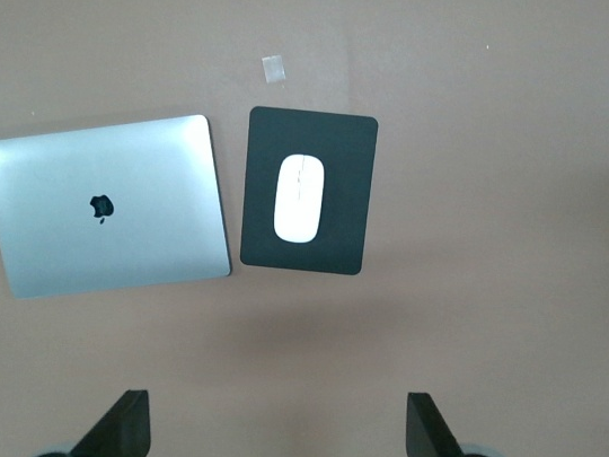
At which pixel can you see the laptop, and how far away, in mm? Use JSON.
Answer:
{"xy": [107, 204], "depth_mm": 566}

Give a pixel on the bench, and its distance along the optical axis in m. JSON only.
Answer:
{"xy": [505, 76], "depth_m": 0.537}

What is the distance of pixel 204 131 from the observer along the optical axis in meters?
0.549

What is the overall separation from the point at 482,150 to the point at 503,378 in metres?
0.318

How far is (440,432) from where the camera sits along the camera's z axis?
119mm

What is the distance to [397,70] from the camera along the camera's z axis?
1.771 feet

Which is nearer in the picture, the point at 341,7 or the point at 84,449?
the point at 84,449

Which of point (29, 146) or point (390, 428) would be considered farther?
point (390, 428)

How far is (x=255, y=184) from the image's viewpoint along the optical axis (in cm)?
56.8

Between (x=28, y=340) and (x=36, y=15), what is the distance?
431 mm

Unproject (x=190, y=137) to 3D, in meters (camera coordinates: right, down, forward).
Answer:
(-0.143, -0.114, 0.550)

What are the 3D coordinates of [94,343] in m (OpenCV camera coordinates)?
(-0.296, 0.162, 0.611)

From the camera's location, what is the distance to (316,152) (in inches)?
21.98

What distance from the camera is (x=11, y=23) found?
0.542 m

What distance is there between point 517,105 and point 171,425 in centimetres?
64.2

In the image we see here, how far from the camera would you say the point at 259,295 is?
0.593 meters

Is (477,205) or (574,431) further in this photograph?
(574,431)

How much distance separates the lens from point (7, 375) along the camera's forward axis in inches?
24.52

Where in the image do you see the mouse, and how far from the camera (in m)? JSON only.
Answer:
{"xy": [298, 198], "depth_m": 0.560}

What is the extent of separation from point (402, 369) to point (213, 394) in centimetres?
27.0
